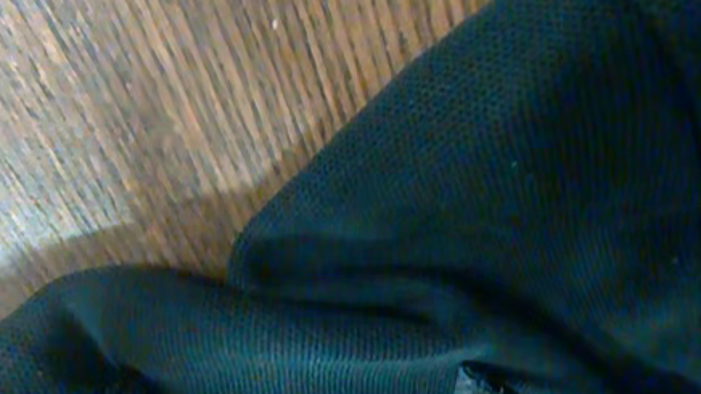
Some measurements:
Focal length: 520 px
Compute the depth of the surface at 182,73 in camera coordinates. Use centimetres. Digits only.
7.3
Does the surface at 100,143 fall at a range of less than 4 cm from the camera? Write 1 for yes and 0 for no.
0
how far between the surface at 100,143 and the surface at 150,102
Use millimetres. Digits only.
10
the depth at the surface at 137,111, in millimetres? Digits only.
73
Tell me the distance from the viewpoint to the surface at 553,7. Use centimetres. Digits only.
7.1
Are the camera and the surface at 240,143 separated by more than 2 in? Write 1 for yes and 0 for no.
1
